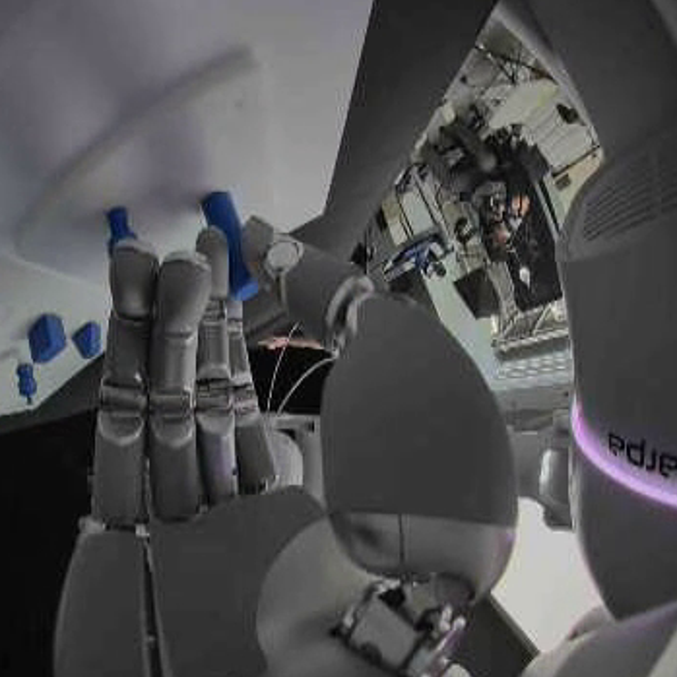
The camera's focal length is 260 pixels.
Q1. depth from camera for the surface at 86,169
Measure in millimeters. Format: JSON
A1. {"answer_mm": 53}

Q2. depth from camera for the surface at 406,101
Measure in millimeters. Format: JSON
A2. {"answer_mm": 145}

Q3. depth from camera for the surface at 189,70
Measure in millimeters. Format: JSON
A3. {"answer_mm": 56}

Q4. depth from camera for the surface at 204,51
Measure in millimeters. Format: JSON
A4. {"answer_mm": 54}

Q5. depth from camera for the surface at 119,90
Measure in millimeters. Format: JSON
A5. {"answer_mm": 44}

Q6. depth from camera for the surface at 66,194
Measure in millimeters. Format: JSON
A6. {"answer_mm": 53}

